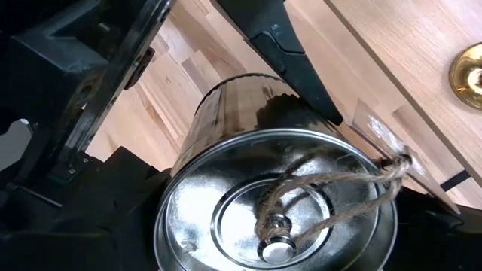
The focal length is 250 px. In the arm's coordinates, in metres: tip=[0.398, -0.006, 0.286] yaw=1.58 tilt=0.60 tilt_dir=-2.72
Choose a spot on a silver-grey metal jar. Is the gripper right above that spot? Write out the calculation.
Silver-grey metal jar: pixel (257, 128)
Spot straight below the gripper: (268, 177)
Error right in the image ≈ 0.004 m
Error up in the image ≈ 0.014 m
Image right, in the arm's axes = (cos(yaw), sin(yaw)) = (cos(1.58), sin(1.58)) = (-0.009, 1.000)
Image up, in the arm's axes = (-sin(yaw), cos(yaw)) = (-1.000, -0.009)
Move = error right × image right + error up × image up = 0.004 × (-0.009, 1.000) + 0.014 × (-1.000, -0.009) = (-0.014, 0.004) m
Target = tip + move = (0.398, -0.006) + (-0.014, 0.004) = (0.384, -0.002) m
Length of the move = √((-0.014)² + 0.004²) = 0.015 m
Lined up (within 0.02 m)? 0.015 < 0.02, so yes
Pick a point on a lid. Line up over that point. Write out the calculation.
Lid: pixel (206, 239)
Spot straight below the gripper: (268, 177)
Error right in the image ≈ -0.016 m
Error up in the image ≈ -0.021 m
Image right, in the arm's axes = (cos(yaw), sin(yaw)) = (cos(1.58), sin(1.58)) = (-0.009, 1.000)
Image up, in the arm's axes = (-sin(yaw), cos(yaw)) = (-1.000, -0.009)
Move = error right × image right + error up × image up = -0.016 × (-0.009, 1.000) + (-0.021) × (-1.000, -0.009) = (0.021, -0.016) m
Target = tip + move = (0.398, -0.006) + (0.021, -0.016) = (0.419, -0.022) m
Length of the move = √(0.021² + (-0.016)²) = 0.026 m
Lined up already (within 0.02 m)? 0.026 ≥ 0.02, so no
